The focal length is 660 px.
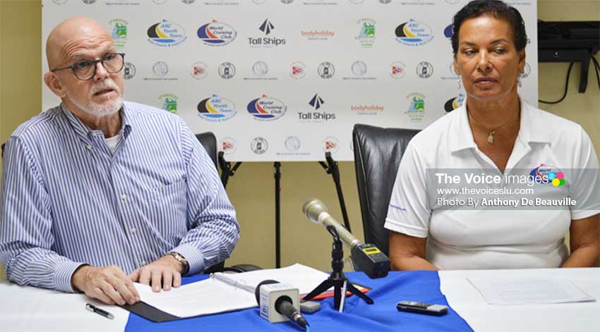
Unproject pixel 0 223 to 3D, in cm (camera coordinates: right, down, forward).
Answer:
(-87, 17, 191)

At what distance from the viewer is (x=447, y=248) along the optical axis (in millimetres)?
2178

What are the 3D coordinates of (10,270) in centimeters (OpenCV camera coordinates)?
(-79, 29, 180)

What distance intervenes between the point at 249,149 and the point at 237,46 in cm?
52

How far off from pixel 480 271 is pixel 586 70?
231 centimetres

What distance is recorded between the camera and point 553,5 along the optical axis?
3768 mm

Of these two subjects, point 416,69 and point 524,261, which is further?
point 416,69

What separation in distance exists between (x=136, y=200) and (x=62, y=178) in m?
0.23

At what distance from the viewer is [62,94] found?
2131 mm

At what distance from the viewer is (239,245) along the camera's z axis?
12.7 ft

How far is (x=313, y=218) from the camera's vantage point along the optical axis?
1493mm

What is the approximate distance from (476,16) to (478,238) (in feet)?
2.47

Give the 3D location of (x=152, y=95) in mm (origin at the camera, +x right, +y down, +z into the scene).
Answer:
(-747, -358, 3342)

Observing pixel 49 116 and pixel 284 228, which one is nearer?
pixel 49 116

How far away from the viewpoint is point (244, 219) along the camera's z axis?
383 cm

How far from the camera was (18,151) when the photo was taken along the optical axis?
1.98m

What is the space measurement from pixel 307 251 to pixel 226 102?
3.50ft

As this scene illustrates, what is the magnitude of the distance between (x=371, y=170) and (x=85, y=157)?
1.01m

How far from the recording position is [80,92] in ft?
6.82

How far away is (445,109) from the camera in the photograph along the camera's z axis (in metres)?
3.40

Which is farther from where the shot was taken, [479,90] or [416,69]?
[416,69]
